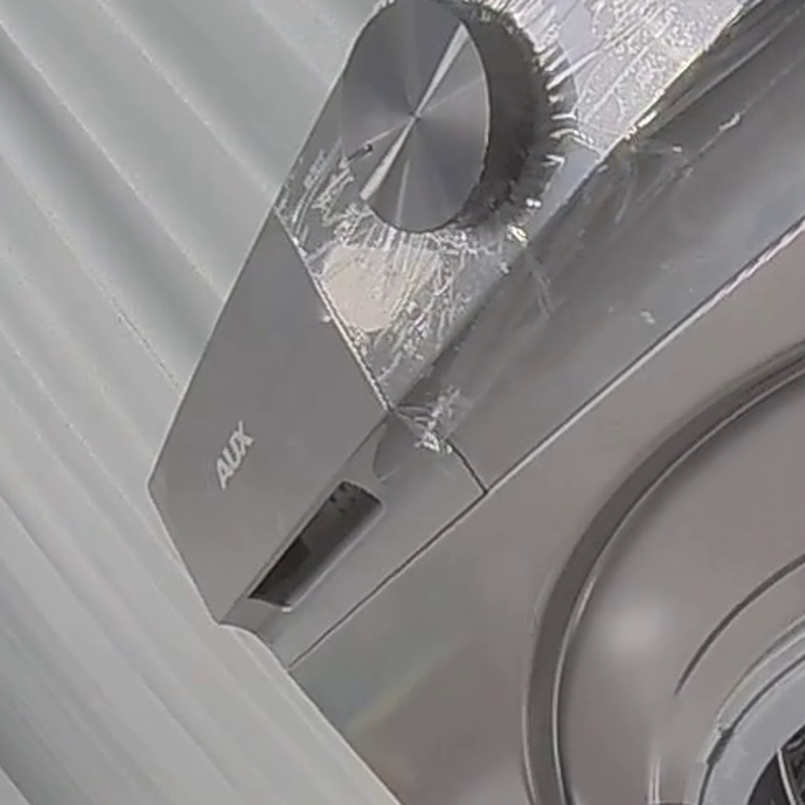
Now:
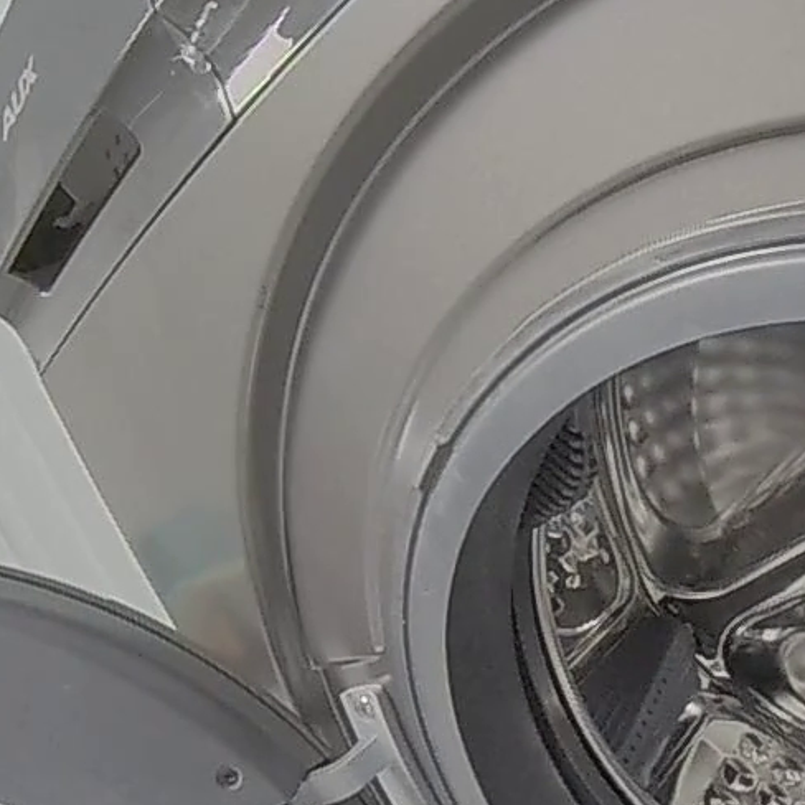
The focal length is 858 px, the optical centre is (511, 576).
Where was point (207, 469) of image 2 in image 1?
[482, 749]
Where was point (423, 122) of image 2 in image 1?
[665, 487]
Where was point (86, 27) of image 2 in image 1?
[301, 408]
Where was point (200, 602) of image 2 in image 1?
out of view
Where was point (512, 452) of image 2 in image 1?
[788, 733]
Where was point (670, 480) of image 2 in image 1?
out of view
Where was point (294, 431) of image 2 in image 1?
[565, 714]
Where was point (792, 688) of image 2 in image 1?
out of view
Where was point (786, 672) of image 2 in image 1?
out of view
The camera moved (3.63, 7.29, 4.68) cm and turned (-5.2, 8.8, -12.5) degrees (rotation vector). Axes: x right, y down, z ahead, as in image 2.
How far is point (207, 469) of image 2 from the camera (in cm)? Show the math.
In image 1: (482, 749)
Lens distortion: too large to triangulate
Depth: about 32.0 cm
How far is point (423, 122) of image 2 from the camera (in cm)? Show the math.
In image 1: (665, 487)
Lens distortion: too large to triangulate
Depth: about 20.1 cm
